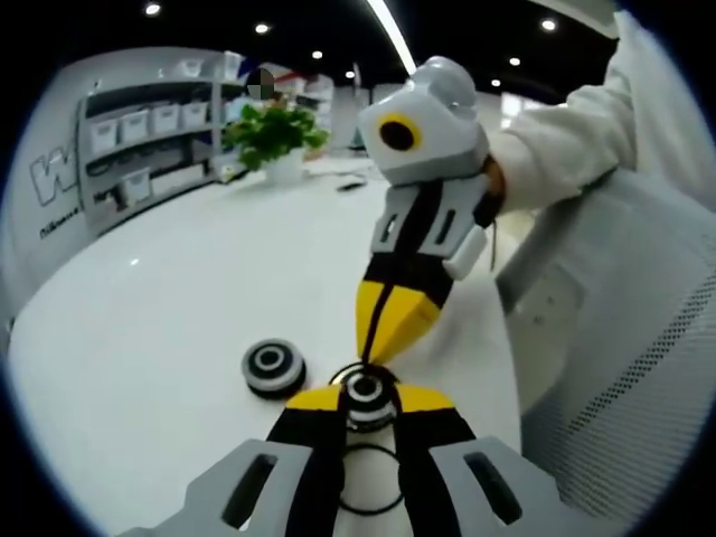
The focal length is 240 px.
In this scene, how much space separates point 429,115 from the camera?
108mm

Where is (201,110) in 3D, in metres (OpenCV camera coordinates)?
(-1.536, -1.560, 1.446)

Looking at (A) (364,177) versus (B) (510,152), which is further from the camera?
(A) (364,177)

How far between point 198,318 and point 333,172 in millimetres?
905

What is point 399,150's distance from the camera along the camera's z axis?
134 mm

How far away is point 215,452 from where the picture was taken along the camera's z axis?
9.1 centimetres

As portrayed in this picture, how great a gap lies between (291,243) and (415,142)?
0.254 meters

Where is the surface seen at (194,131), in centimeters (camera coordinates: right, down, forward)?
(-157.8, -133.1, 148.1)

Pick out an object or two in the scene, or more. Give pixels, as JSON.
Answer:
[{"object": "thin rubber ring", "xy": [370, 512]}]

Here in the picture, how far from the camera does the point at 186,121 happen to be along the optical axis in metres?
1.356

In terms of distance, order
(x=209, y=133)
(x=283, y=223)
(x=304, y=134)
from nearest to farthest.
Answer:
(x=283, y=223)
(x=304, y=134)
(x=209, y=133)

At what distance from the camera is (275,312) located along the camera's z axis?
206 mm

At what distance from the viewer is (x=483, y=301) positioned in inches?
8.86

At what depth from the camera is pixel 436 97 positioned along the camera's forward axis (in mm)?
106

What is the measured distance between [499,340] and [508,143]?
0.576ft

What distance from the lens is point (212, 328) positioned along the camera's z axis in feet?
0.596

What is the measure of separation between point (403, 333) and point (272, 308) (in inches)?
5.49
